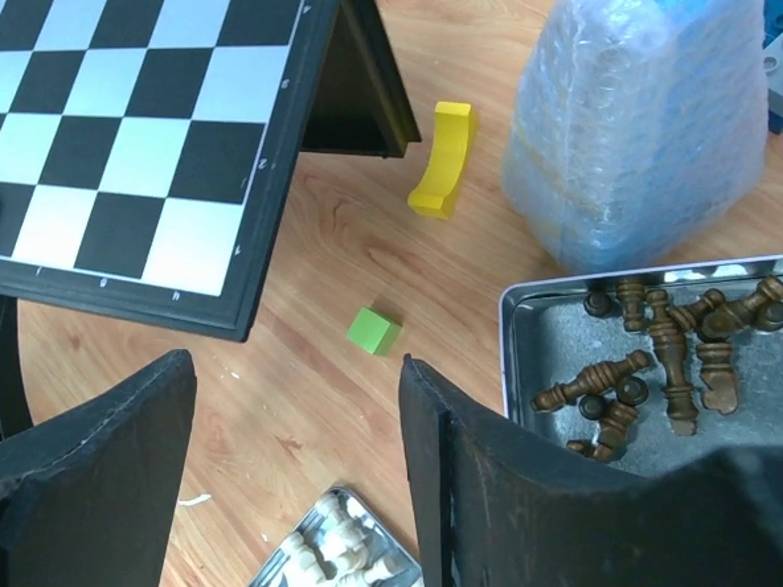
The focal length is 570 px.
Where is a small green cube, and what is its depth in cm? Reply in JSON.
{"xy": [374, 332], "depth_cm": 38.6}
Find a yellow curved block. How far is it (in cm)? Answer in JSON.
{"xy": [433, 197], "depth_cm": 38.2}
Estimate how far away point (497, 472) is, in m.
0.07
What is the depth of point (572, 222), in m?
0.29
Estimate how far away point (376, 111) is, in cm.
29.8
